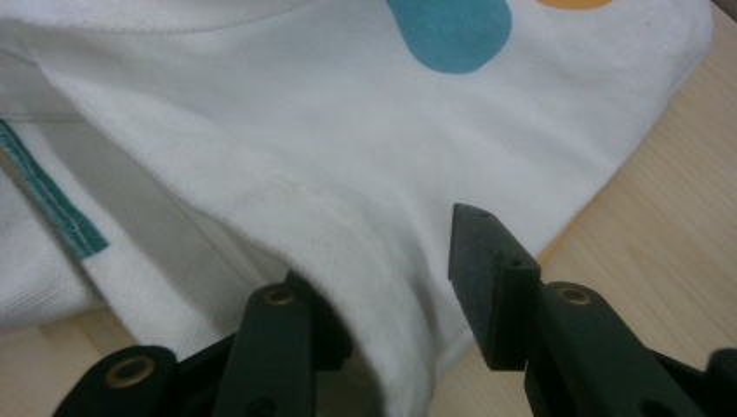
At what distance from the camera does the spot at (x=565, y=324) appear? Measure in cm. Round it. Digits only.
6

Check which of the spot at (x=278, y=318) and the spot at (x=704, y=315) is farther from the camera.
spot at (x=704, y=315)

Quick one: depth of the spot at (x=631, y=131)? Measure in cm. Round it. Digits only.
21

Depth reading at the spot at (x=654, y=191)? Measure in cm. Round it. Digits only.
21

Depth estimate for the spot at (x=703, y=188), please. Measure in cm. Round it. Digits only.
23

